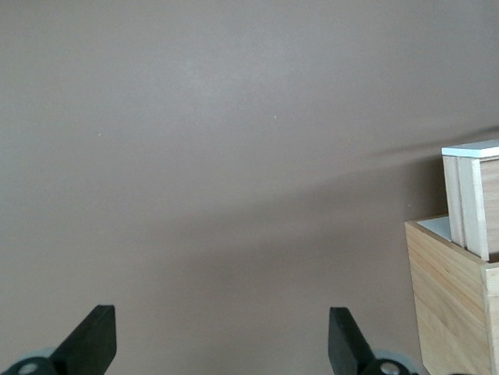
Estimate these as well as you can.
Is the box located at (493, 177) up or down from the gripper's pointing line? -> Up.
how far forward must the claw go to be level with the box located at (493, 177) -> 0.262 m.
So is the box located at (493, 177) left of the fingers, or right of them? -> Right.
